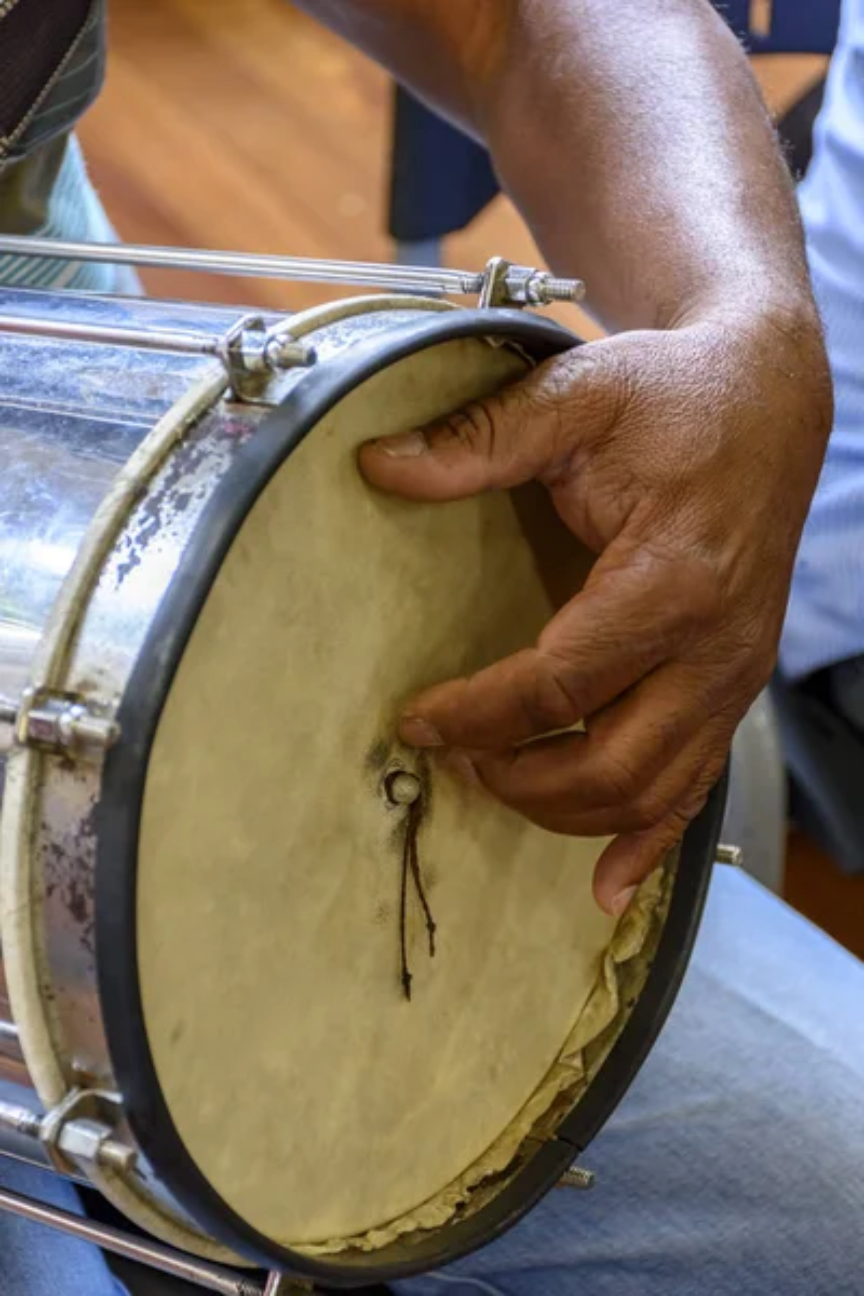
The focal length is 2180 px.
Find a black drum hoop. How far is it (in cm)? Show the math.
Position in the image: (130, 811)
Edge pixels: (303, 379), (372, 1277)
Size in pixels = √((372 - 303)² + (1277 - 379)²) = 901 px
Real size ≈ 21.7 cm
Distance = focal length × real size / size in pixels = 2180 × 21.7 / 901 = 52.5 cm
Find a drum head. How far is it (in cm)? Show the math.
Position in the image: (340, 862)
Edge pixels: (359, 1245), (372, 376)
Size in pixels = √((372 - 359)² + (1245 - 376)²) = 869 px
Real size ≈ 23.4 cm
Distance = focal length × real size / size in pixels = 2180 × 23.4 / 869 = 58.7 cm
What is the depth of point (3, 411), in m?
0.570
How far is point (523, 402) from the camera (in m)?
0.604
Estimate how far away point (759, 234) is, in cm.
76.2
